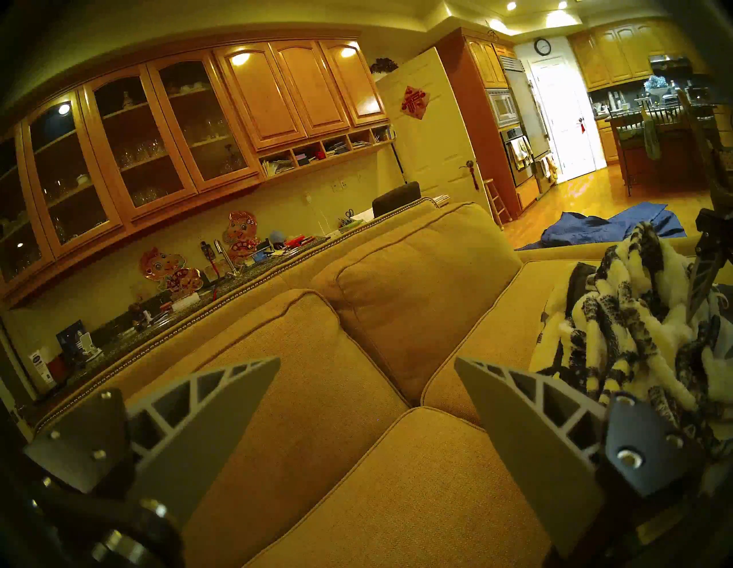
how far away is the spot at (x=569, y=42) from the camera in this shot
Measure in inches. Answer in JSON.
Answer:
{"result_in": 134.8}
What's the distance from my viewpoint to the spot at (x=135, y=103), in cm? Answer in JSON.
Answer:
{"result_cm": 130.0}
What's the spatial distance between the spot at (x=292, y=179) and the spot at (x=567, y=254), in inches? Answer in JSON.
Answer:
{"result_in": 77.6}
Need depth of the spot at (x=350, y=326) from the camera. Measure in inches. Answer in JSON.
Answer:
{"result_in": 23.2}
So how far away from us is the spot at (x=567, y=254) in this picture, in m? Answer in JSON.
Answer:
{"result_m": 0.795}
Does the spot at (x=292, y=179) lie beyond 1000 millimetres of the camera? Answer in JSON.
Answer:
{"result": true}
